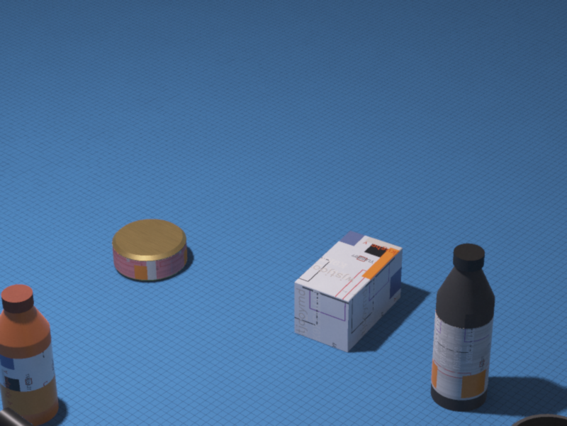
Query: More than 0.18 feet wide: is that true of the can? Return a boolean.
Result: True
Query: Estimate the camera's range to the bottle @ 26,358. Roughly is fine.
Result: Roughly 5 feet.
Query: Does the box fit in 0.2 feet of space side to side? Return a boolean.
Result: False
